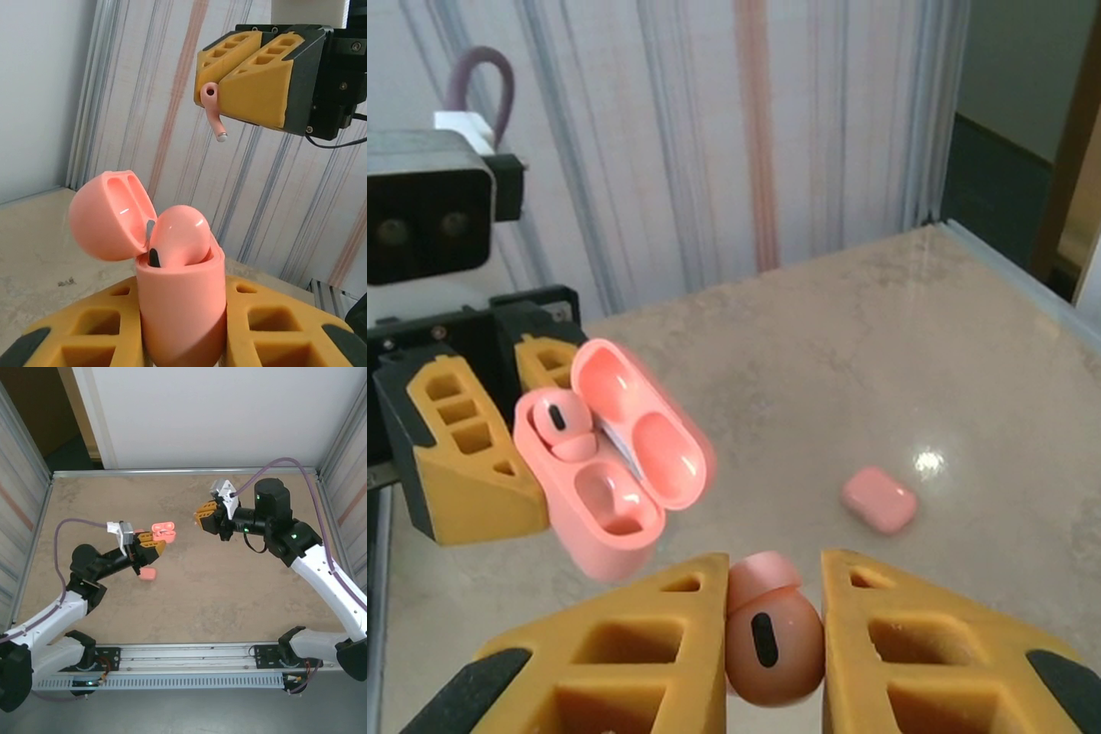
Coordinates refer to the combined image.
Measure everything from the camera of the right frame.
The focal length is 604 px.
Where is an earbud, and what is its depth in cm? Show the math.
Pixel: (773, 640)
Edges: (775, 552), (775, 705)
Apparent size = 705 - 552 = 153 px
Actual size ≈ 2.1 cm
Distance from the camera = focal length · actual size / apparent size = 604 · 2.1 / 153 = 8.3 cm
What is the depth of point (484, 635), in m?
0.449
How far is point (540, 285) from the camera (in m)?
0.748
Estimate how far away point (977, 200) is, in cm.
260.7
